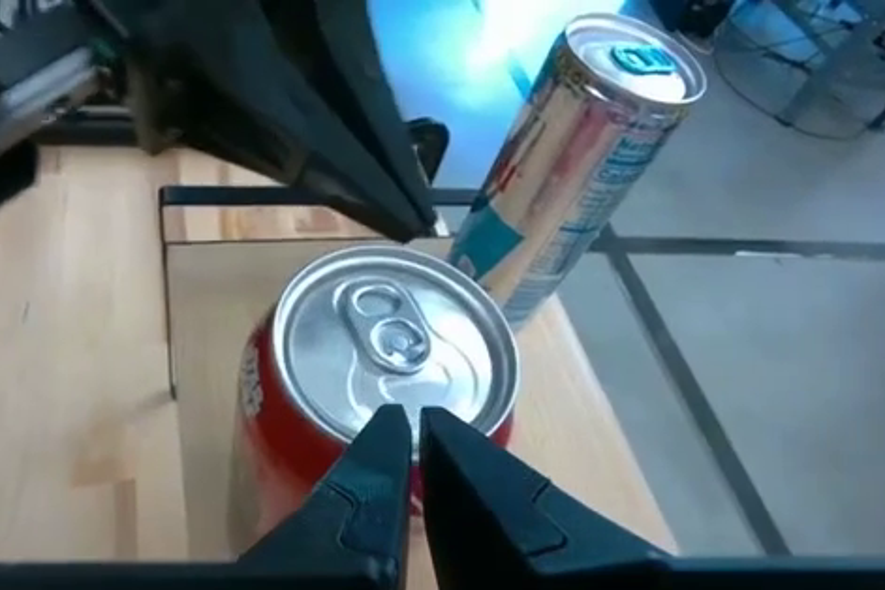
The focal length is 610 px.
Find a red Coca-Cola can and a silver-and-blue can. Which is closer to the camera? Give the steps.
Red Coca-Cola can: at (382, 331), depth ≈ 13.1 cm
Silver-and-blue can: at (621, 83), depth ≈ 19.7 cm
Depths: 13.1 < 19.7
Closer to the camera: red Coca-Cola can
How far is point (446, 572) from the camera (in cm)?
8.7
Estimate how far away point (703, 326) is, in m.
1.823
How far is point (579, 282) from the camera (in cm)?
182.1
